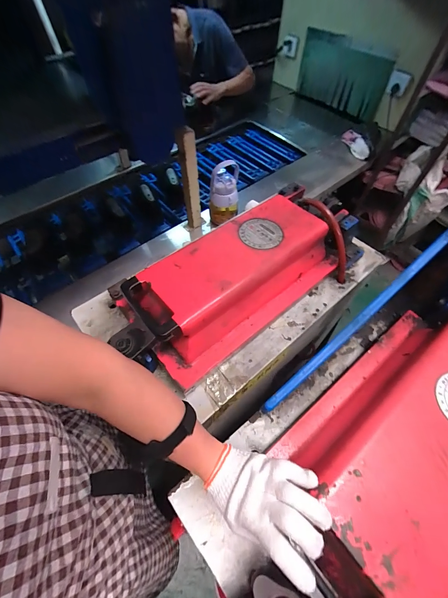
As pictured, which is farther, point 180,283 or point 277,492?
point 180,283

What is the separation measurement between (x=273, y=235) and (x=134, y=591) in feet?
2.144

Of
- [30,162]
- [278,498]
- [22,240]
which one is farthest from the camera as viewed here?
[22,240]

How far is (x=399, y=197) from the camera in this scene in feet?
4.559

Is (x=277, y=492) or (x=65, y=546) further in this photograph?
(x=277, y=492)

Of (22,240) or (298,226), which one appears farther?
(22,240)

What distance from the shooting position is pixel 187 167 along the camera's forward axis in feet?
2.842

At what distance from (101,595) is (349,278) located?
73.8 cm

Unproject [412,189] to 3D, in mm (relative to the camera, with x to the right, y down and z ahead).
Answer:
(922, -536, 1304)

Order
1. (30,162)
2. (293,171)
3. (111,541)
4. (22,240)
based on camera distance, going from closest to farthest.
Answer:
1. (111,541)
2. (30,162)
3. (22,240)
4. (293,171)

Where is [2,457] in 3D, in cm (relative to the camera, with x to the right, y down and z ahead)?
(-16.6, 11.8, 20.0)

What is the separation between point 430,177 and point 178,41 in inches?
53.80

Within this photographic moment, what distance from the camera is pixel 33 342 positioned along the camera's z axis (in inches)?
9.89

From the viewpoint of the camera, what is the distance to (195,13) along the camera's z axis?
1194 millimetres

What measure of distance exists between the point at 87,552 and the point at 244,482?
7.43 inches

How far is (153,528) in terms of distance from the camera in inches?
20.39

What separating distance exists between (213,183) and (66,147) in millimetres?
434

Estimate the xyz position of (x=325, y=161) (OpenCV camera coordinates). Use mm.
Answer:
(475, -646, 1254)

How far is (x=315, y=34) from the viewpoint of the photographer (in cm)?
133.1

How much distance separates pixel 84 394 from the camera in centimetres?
29.1

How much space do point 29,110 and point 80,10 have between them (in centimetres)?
20.2

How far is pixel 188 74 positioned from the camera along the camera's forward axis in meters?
1.496

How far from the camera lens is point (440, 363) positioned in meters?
0.432
